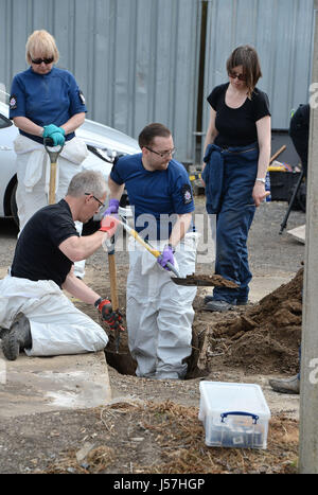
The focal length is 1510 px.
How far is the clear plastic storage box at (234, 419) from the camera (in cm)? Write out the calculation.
Endpoints: (198, 415), (270, 415)
Physical size ≈ 31.5 cm
Size in pixels = 270 - 198 = 72 px
Distance = focal length × physical size / size in pixels = 1510 × 31.5 / 72 = 660.6 cm
